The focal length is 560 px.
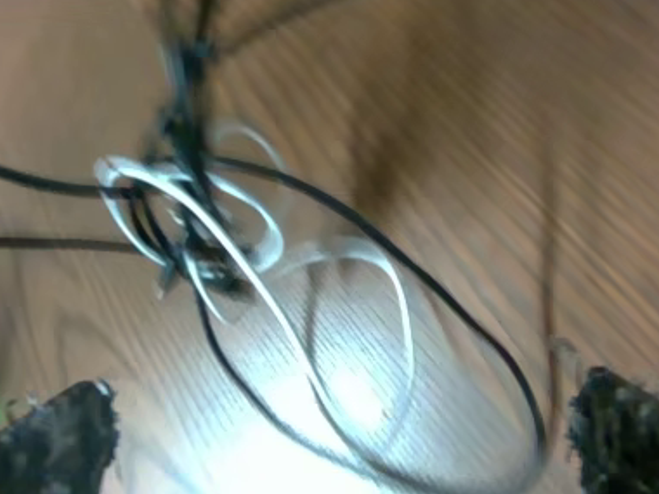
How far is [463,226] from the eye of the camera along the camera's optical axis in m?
0.317

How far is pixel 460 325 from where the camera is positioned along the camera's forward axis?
0.313m

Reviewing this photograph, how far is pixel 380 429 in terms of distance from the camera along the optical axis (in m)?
0.327

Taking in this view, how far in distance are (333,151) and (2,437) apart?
0.983ft

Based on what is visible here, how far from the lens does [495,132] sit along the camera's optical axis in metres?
0.314

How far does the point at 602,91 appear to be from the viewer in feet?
0.957

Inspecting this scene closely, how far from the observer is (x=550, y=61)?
304mm

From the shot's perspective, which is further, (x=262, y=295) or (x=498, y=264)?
(x=262, y=295)

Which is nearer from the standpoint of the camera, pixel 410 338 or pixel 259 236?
pixel 410 338

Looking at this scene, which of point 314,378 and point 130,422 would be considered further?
point 130,422

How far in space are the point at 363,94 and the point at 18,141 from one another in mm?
329

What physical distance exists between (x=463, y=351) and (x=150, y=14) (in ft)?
1.138

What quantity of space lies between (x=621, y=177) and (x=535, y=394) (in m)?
0.119

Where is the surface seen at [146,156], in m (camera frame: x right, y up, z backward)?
(-0.139, 0.069, -0.424)

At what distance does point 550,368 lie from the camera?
0.291 metres

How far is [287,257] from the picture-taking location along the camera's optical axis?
1.193 ft

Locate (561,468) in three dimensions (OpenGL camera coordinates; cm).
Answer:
(11.6, -11.1, -28.5)
